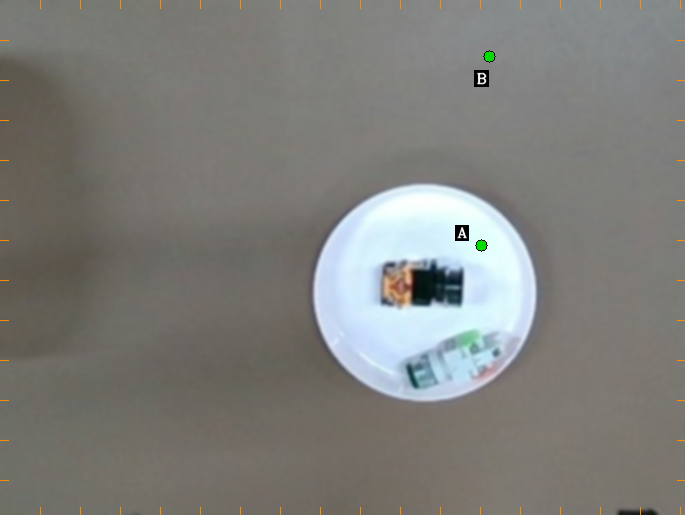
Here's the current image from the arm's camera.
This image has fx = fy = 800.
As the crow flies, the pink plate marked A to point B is 155 mm.
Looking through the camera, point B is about 637 mm away.
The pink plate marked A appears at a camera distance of 663 mm.
